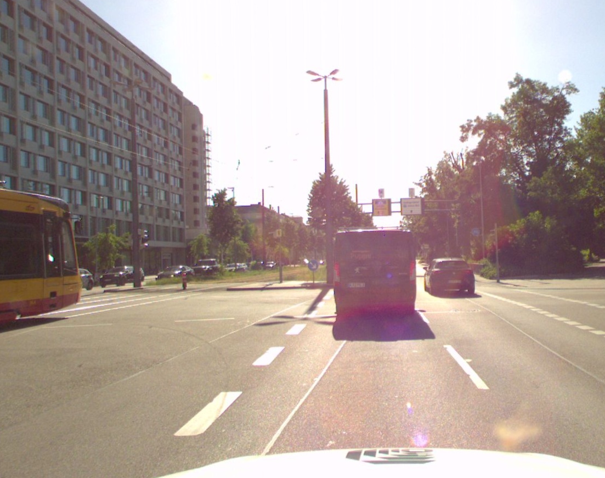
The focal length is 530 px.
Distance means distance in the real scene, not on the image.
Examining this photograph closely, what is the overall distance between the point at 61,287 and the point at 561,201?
130ft

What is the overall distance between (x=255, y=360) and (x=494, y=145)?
44356mm

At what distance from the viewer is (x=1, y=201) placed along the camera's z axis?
13464 mm

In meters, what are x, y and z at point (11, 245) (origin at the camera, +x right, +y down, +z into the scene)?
(-6.63, 0.17, 13.68)

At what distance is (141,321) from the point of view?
45.6 ft

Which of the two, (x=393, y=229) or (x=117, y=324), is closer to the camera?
(x=393, y=229)

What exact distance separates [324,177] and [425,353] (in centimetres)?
3045

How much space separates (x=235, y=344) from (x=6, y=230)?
7.25 metres

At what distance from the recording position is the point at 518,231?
3451cm

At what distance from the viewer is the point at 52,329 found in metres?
12.8

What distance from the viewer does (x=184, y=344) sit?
978cm

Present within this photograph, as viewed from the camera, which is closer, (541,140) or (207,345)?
(207,345)

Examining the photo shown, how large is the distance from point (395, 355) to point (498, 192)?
36730mm

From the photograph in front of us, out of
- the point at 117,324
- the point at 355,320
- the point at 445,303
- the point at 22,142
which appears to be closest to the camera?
the point at 355,320

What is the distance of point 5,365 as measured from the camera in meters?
8.35

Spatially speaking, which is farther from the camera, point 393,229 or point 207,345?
point 393,229

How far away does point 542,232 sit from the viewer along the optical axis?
32825 millimetres

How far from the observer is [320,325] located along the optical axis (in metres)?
11.6

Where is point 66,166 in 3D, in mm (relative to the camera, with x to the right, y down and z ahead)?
(-25298, -7904, 63773)

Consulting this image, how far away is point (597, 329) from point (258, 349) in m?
6.35

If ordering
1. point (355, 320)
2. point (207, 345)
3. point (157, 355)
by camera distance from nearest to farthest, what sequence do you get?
point (157, 355), point (207, 345), point (355, 320)

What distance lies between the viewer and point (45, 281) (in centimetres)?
1482

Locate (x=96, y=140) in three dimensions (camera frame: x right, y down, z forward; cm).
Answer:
(-2439, -1189, 7016)
